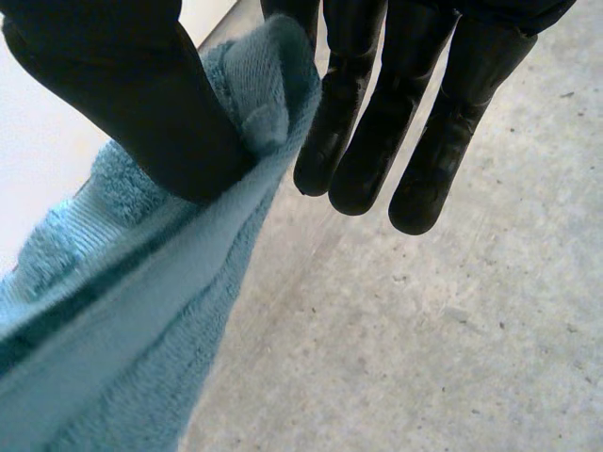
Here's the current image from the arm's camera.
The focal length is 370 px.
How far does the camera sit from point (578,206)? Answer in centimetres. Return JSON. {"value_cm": 68.6}
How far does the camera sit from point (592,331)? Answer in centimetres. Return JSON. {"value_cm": 62.0}
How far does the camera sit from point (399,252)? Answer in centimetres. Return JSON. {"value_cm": 72.6}
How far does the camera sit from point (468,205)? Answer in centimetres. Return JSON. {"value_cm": 72.8}
